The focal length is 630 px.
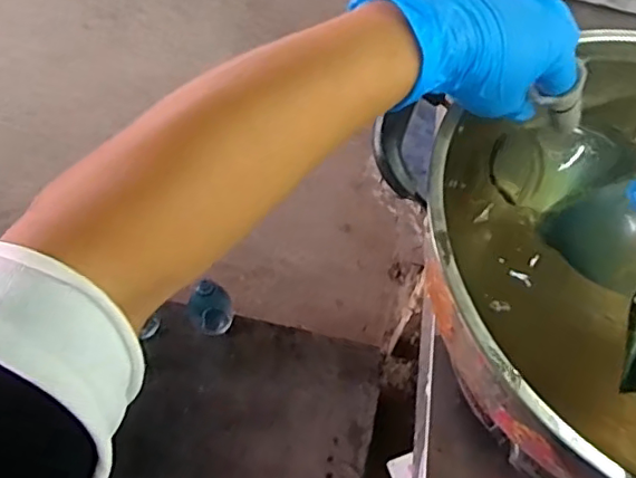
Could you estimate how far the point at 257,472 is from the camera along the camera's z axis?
1.001 m

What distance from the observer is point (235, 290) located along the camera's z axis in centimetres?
125.2

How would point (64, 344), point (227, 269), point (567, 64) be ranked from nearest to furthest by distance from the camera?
1. point (64, 344)
2. point (567, 64)
3. point (227, 269)

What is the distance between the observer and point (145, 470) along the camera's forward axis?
1.003 metres

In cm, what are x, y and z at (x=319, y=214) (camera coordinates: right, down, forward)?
(0.4, -5.1, 133.7)

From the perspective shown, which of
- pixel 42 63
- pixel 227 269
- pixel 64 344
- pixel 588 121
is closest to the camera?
pixel 64 344

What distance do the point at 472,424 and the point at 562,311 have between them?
12.8 cm

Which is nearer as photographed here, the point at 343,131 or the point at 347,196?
the point at 343,131

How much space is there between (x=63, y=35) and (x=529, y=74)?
6.021ft

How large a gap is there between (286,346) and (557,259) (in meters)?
0.712

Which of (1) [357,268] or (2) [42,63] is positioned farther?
(2) [42,63]

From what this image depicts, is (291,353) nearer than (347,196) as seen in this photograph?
Yes

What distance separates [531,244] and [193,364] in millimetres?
762

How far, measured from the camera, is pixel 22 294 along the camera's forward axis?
21.7 centimetres

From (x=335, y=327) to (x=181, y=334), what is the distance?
307 mm

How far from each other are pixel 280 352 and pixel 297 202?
1.201 ft

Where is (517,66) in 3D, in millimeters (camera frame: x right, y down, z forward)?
(108, -93, 341)

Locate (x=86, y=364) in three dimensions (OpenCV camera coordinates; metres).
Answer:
(-0.081, 0.044, 0.220)

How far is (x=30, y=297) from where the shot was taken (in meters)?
0.217

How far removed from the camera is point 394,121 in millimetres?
364

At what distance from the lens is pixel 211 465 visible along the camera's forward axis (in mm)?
1009

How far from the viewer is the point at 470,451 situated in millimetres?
490

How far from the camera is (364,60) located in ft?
0.957
